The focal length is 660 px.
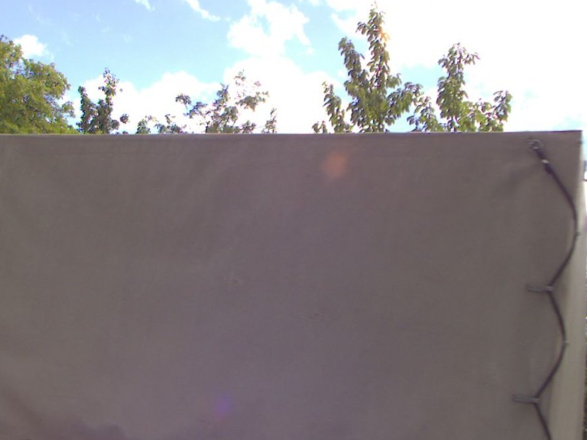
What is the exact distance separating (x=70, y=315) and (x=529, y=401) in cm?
171

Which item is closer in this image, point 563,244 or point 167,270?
point 563,244

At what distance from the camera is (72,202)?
2.65 metres

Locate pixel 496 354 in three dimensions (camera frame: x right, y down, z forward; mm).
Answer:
(567, 364, 1853)

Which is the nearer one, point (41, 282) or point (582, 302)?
point (582, 302)

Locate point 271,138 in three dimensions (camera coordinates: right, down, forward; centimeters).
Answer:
(-8, -26, 229)

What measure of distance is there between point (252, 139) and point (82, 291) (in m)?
0.90

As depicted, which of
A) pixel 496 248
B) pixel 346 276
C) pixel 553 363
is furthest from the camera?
pixel 346 276

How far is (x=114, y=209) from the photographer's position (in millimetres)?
2537

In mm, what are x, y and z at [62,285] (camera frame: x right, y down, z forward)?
(-931, 254, 2583)

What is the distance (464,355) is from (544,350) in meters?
0.21

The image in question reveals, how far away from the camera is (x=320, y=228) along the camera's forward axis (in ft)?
7.07

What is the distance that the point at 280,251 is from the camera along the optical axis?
2202 millimetres

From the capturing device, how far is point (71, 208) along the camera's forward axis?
8.66ft

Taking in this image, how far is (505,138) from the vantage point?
79.6 inches

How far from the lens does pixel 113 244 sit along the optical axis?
99.0 inches

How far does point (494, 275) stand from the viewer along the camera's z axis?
1948 millimetres

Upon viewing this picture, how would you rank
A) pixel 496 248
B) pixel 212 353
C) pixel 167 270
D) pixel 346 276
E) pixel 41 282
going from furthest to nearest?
pixel 41 282, pixel 167 270, pixel 212 353, pixel 346 276, pixel 496 248

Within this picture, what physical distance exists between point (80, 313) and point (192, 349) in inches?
21.8

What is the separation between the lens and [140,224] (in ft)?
8.16

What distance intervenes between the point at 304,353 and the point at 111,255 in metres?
0.91

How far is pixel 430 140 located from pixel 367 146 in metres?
0.20

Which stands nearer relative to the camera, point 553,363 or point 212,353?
point 553,363
